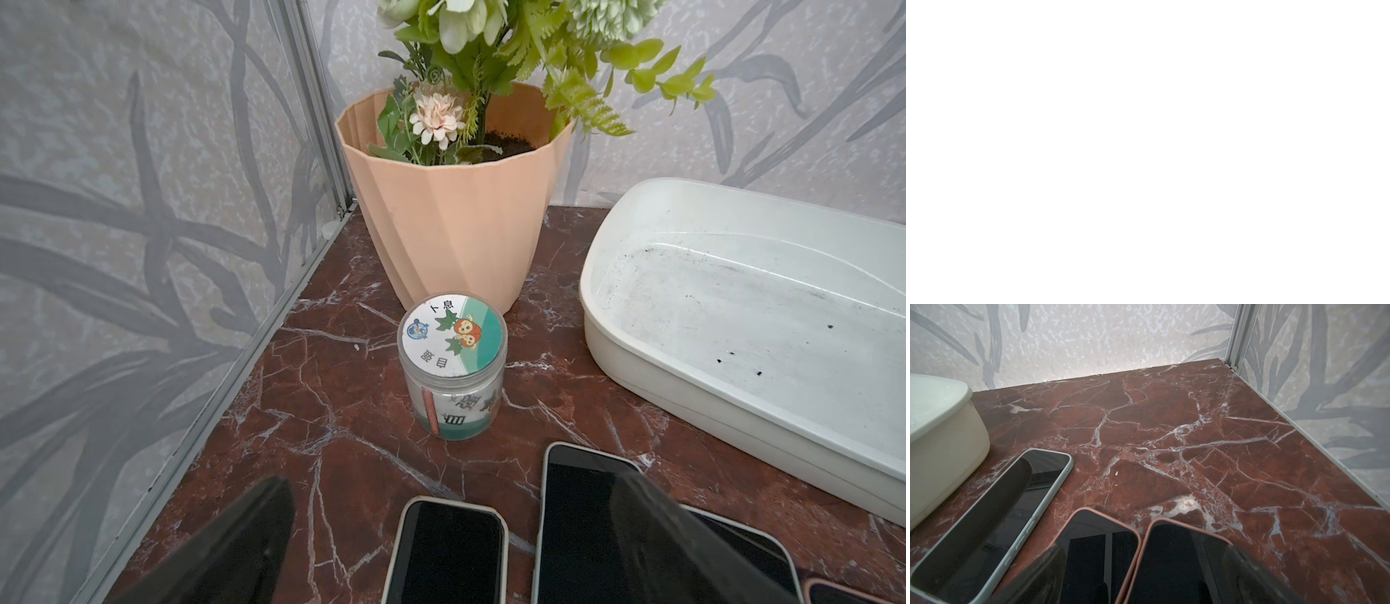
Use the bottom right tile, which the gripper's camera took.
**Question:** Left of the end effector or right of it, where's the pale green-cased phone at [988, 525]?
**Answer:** left

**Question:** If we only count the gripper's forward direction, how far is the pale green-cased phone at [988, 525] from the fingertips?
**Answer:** 5.7 centimetres

